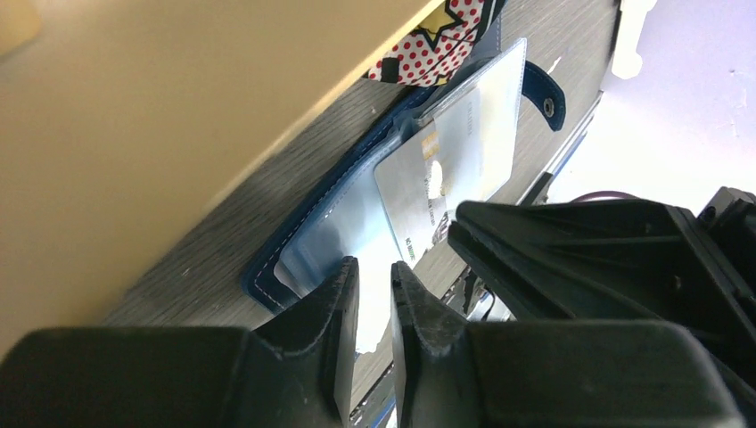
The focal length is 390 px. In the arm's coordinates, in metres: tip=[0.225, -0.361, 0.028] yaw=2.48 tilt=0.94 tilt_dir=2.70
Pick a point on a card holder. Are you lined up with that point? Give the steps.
Card holder: pixel (337, 226)
Where the gripper would land if lowered vertically: (343, 247)
Gap right in the image ≈ -0.009 m
Gap up in the image ≈ 0.021 m
Image right, in the arm's axes = (cos(yaw), sin(yaw)) = (cos(2.48), sin(2.48)) = (-0.789, 0.614)
Image up, in the arm's axes = (-sin(yaw), cos(yaw)) = (-0.614, -0.789)
Move = gap right × image right + gap up × image up = -0.009 × (-0.789, 0.614) + 0.021 × (-0.614, -0.789) = (-0.006, -0.022) m
Target = tip + move = (0.225, -0.361) + (-0.006, -0.022) = (0.219, -0.383) m
Length of the move = √((-0.006)² + (-0.022)²) = 0.023 m
Lined up (within 0.02 m)? 0.023 ≥ 0.02, so no
